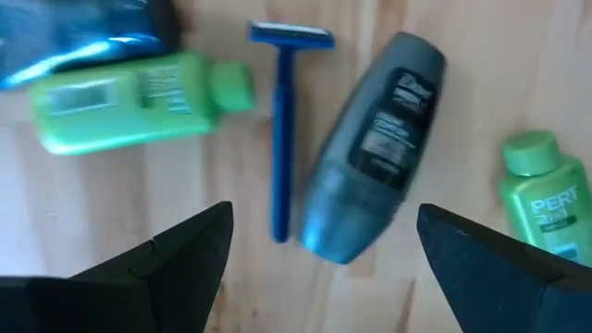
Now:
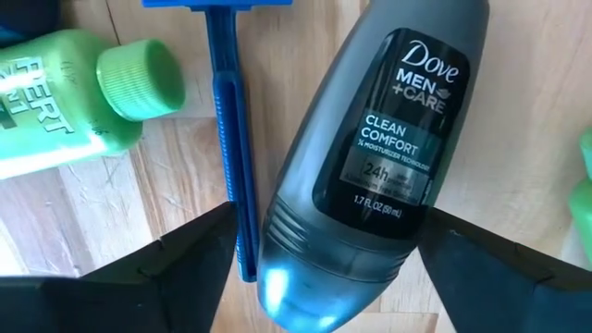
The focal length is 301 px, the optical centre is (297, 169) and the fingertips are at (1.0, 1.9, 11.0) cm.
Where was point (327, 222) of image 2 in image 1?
[354, 172]
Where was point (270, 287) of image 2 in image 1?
[310, 224]
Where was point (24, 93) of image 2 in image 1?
[162, 86]
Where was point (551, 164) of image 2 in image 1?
[488, 165]
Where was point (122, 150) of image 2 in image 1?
[212, 131]
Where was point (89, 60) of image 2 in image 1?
[207, 69]
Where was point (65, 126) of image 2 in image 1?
[185, 109]
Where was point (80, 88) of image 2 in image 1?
[198, 86]
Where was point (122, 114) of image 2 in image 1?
[221, 105]
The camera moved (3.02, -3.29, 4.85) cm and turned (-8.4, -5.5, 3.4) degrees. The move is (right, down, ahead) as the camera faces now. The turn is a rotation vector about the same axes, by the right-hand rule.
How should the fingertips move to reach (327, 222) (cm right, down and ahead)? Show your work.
In image 1: (354, 172)
Lens distortion: small
Without the rotation = (354, 172) rotated by (8.4, 5.5, -3.4) degrees = (384, 123)
Parallax in y = 123 - 222 = -99 px
Pixels from centre = 123 - 169 = -46 px
Depth = (focal length × move down - pixels from centre × move ahead) / parallax = (301 × (-3.29) - (-46) × 4.85) / (-99) = (-990.29 - (-223.1)) / (-99) = -767.19 / (-99) = 7.7 cm
Right of the camera = (x - centre x) × depth / focal length = (327 - 297) × 7.7 / 301 = 0.8 cm
Down from the camera = (y - centre y) × depth / focal length = (222 - 169) × 7.7 / 301 = 1.4 cm
Offset = (right, down, depth) - fingertips = (0.8, 1.4, 7.7) - (1.0, 1.9, 11.0) = (-0.2, -0.5, -3.3) cm
Is that point where the fingertips would close? maybe
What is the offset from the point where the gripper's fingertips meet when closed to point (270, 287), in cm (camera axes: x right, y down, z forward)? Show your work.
In image 1: (310, 224)
Lens distortion: small
Without the rotation = (310, 224) rotated by (8.4, 5.5, -3.4) degrees = (341, 178)
Parallax in y = 178 - 287 = -109 px
Pixels from centre = 178 - 169 = 9 px
Depth = (focal length × move down - pixels from centre × move ahead) / parallax = (301 × (-3.29) - 9 × 4.85) / (-109) = (-990.29 - 43.65) / (-109) = -1033.94 / (-109) = 9.5 cm
Right of the camera = (x - centre x) × depth / focal length = (270 - 297) × 9.5 / 301 = -0.9 cm
Down from the camera = (y - centre y) × depth / focal length = (287 - 169) × 9.5 / 301 = 3.7 cm
Offset = (right, down, depth) - fingertips = (-0.9, 3.7, 9.5) - (1.0, 1.9, 11.0) = (-1.9, 1.8, -1.5) cm
Is that point where the fingertips would close? maybe
